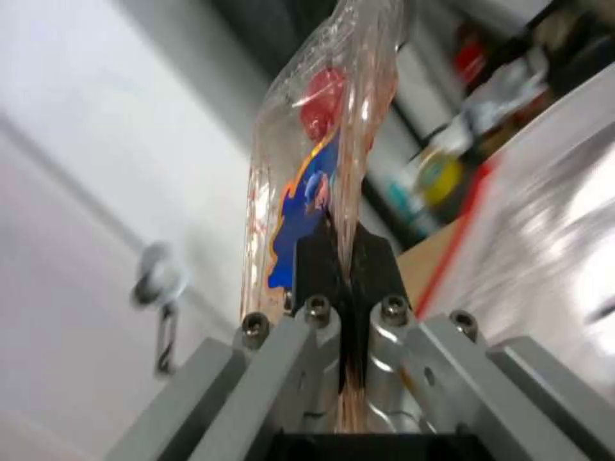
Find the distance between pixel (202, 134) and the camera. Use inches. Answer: 27.6 in
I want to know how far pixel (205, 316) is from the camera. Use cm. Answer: 109.3 cm
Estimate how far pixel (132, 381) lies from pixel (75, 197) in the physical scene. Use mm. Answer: 514 mm
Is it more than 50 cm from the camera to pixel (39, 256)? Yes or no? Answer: yes
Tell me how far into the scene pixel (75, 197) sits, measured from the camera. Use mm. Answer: 927 mm
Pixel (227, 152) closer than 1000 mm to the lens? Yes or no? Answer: yes
